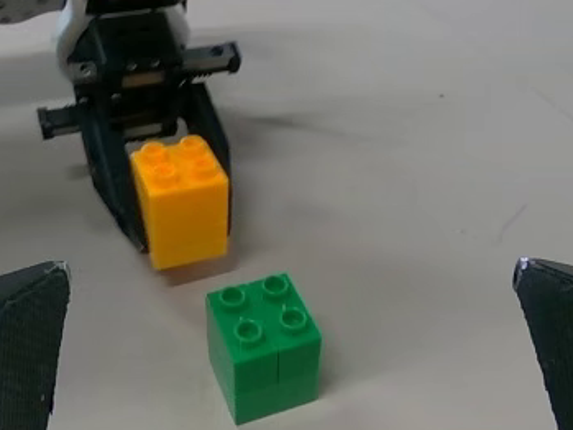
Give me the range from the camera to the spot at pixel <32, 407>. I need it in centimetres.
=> Looks like 8.0 cm.
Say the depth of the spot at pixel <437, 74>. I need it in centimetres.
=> Close to 40.0 cm.
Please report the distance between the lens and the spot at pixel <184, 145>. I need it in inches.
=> Its depth is about 9.9 in.
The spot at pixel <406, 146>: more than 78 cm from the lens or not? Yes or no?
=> No.
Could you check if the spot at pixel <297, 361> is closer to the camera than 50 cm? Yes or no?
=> Yes.
